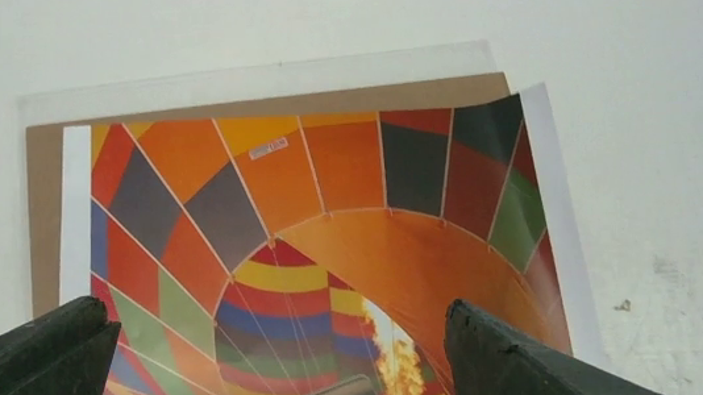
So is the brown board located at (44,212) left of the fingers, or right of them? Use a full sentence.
The lateral correction needed for the brown board located at (44,212) is to the left.
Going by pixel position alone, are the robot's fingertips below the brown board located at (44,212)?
Yes.
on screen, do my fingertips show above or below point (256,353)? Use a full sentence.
In the photo, the fingertips are above point (256,353).
